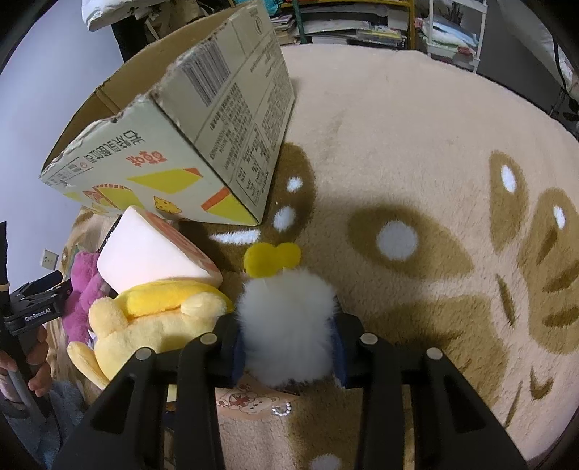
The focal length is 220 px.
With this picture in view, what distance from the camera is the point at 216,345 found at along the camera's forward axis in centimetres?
7.1

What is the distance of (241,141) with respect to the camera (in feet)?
0.36

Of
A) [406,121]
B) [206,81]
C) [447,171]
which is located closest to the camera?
[206,81]

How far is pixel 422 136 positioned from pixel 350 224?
10.5 centimetres

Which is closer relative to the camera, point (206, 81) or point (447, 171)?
point (206, 81)

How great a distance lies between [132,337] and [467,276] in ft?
0.62

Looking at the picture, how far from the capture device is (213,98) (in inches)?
3.12

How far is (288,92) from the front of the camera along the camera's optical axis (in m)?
0.17

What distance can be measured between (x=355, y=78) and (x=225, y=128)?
7.48 inches

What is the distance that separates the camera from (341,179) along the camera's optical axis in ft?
0.49

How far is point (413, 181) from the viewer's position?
137mm

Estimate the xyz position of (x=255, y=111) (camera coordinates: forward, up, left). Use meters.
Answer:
(0.118, 0.078, 0.020)

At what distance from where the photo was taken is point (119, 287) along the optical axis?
0.11 m

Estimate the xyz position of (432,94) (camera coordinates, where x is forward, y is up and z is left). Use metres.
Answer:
(0.162, 0.154, -0.152)

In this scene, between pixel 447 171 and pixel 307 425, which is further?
pixel 447 171

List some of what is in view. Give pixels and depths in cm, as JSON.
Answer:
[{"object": "pink-white foam block", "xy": [152, 253], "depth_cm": 11.1}, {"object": "yellow plush bear", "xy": [152, 325], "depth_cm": 8.1}]

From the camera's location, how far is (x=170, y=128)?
0.06m

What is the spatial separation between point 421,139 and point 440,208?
6.5 centimetres
